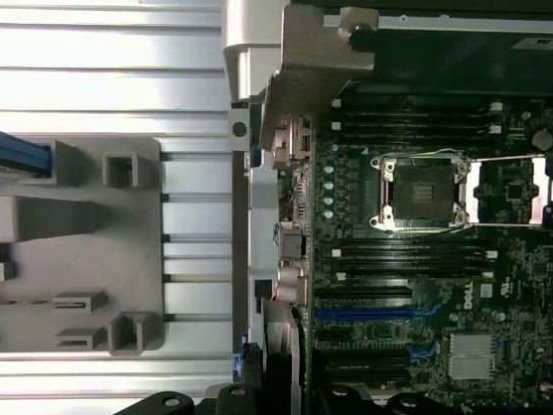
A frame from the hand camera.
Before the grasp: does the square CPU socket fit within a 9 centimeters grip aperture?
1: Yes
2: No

1

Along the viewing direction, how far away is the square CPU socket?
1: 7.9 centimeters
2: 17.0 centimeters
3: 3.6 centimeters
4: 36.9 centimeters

4

